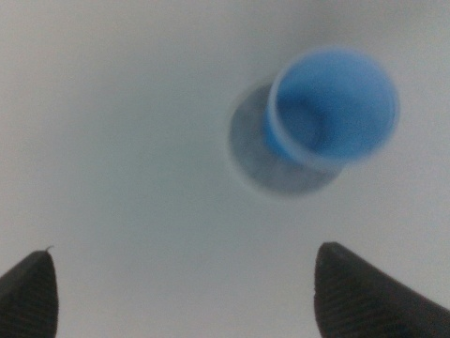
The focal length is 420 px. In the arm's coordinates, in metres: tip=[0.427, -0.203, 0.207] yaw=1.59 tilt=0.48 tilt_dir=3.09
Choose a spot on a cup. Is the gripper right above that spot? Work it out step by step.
Cup: pixel (325, 130)
Spot straight below the gripper: (174, 234)
Offset right in the image ≈ 0.111 m
Offset up in the image ≈ 0.071 m
Image right, in the arm's axes = (cos(yaw), sin(yaw)) = (cos(1.59), sin(1.59)) = (-0.019, 1.000)
Image up, in the arm's axes = (-sin(yaw), cos(yaw)) = (-1.000, -0.019)
Move = offset right × image right + offset up × image up = 0.111 × (-0.019, 1.000) + 0.071 × (-1.000, -0.019) = (-0.073, 0.110) m
Goal = tip + move = (0.427, -0.203) + (-0.073, 0.110) = (0.354, -0.093) m
Length of the move = √((-0.073)² + 0.110²) = 0.132 m
Lined up (within 0.02 m)? 0.132 ≥ 0.02, so no
